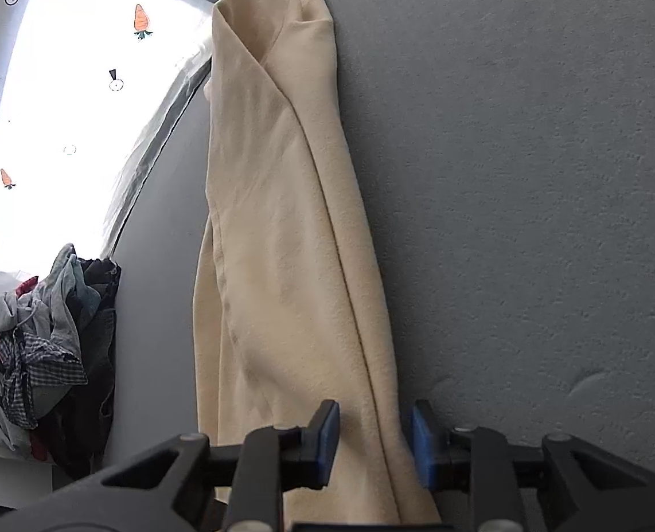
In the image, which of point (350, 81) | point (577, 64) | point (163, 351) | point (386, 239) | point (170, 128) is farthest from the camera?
point (170, 128)

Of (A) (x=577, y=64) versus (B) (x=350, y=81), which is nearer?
(A) (x=577, y=64)

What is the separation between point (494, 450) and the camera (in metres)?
0.08

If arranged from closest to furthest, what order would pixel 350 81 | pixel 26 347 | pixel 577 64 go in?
pixel 577 64 → pixel 350 81 → pixel 26 347

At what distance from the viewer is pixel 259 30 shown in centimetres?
33.3

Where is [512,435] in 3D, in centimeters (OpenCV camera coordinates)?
(6.2, 5.7, 12.6)

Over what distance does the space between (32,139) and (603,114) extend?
3.033ft

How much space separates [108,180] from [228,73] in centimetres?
69.2

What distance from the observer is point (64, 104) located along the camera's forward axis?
65.8cm

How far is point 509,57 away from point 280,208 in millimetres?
133

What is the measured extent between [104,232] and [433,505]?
3.391 feet

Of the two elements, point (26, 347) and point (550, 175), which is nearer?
point (550, 175)

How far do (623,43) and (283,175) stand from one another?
171 mm

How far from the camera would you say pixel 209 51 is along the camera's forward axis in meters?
0.63

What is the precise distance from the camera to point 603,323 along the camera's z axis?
4.40 inches

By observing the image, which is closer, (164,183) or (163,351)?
(163,351)

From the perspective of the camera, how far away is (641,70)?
115 millimetres

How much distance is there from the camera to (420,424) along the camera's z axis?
10.4 centimetres

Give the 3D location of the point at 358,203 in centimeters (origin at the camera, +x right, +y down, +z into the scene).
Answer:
(1.3, -2.8, 18.6)

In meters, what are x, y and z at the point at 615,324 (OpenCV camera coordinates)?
(0.088, 0.017, 0.108)

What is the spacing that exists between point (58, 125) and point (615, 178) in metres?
0.89

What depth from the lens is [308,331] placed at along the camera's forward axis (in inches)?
6.70

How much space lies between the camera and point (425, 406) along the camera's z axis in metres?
0.12
